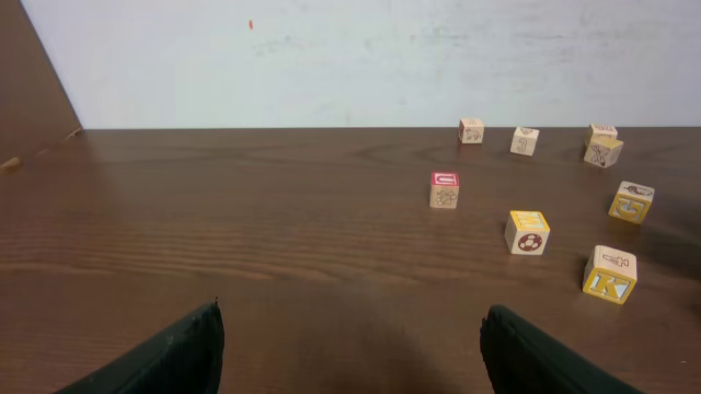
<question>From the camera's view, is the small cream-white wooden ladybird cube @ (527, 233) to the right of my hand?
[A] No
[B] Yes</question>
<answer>[B]</answer>
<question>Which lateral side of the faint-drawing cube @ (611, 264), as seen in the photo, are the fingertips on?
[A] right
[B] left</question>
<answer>[B]</answer>
